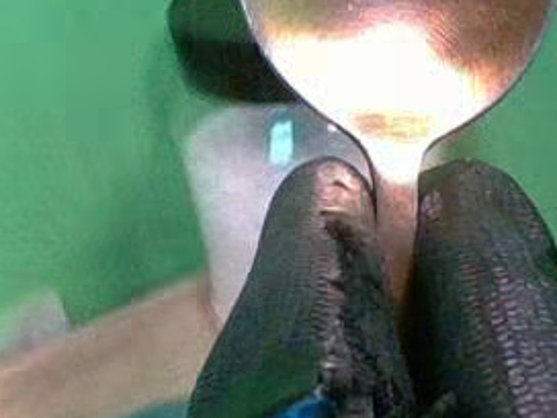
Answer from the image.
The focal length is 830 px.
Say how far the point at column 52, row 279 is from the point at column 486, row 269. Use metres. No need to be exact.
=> about 0.33 m
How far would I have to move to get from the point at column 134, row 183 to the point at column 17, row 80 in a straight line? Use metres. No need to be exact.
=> about 0.07 m
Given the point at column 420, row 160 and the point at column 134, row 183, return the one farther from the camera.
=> the point at column 134, row 183
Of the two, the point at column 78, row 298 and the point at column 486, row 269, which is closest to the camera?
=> the point at column 486, row 269
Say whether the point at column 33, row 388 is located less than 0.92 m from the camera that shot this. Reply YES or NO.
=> YES
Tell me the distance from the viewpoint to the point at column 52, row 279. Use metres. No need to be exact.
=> about 0.38 m
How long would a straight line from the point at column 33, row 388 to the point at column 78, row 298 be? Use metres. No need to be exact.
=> about 0.04 m
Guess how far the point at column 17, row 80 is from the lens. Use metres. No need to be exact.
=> about 0.34 m
